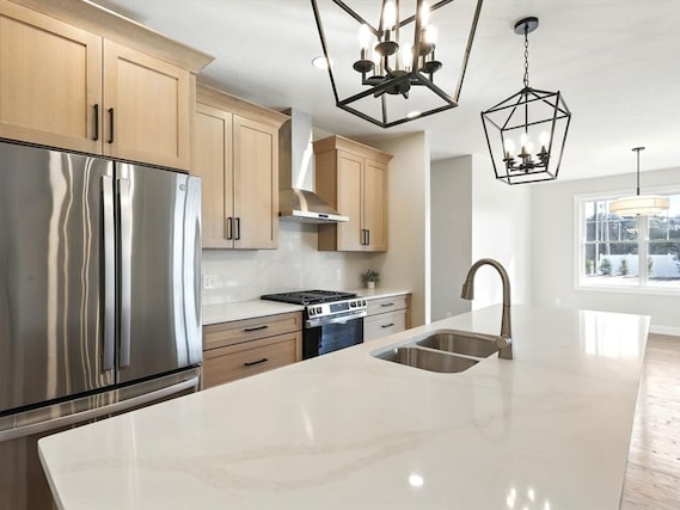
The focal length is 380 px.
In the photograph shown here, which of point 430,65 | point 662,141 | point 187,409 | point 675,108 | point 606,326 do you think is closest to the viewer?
point 187,409

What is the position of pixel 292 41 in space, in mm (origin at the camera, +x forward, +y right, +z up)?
(2308, -297, 1318)

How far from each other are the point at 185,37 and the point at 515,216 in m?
5.96

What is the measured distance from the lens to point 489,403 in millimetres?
1052

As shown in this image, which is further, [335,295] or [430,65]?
[335,295]

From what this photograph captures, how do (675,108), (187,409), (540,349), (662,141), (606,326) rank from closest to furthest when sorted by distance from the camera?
(187,409), (540,349), (606,326), (675,108), (662,141)

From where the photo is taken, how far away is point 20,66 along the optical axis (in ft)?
5.05

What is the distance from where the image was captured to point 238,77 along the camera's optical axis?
2.77m

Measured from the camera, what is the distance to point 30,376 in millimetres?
1481

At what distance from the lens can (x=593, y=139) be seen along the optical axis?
4.46 metres

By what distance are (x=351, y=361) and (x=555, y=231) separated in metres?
6.92

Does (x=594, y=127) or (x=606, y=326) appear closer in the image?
(x=606, y=326)

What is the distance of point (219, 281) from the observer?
3.04m

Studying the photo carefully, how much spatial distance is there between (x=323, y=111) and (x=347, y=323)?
6.34ft

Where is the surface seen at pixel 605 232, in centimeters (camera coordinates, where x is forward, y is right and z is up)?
(674, 463, 40)

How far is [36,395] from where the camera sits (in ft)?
4.93

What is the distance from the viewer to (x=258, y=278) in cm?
335

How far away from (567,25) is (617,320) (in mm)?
1750

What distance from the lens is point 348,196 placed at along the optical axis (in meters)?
3.84

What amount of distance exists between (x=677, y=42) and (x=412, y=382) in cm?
282

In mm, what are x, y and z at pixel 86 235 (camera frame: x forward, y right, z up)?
(1630, -1126, 85)

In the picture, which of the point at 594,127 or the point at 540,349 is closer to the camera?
the point at 540,349

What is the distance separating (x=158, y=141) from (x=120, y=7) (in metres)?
0.72
